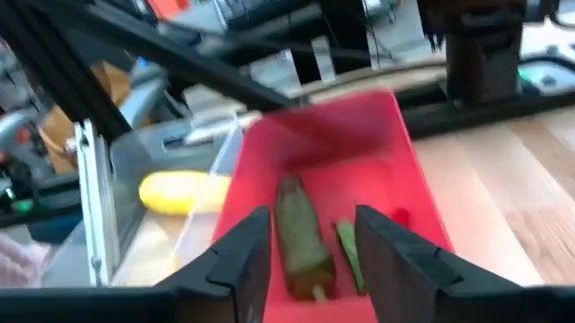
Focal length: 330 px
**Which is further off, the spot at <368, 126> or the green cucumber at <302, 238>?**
The spot at <368, 126>

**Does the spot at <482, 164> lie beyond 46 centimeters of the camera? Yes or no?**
No

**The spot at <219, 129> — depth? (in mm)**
322 millimeters

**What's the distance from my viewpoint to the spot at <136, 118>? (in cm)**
73.9 centimeters

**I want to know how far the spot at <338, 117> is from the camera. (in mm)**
290 millimeters

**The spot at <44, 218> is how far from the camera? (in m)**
0.408 meters

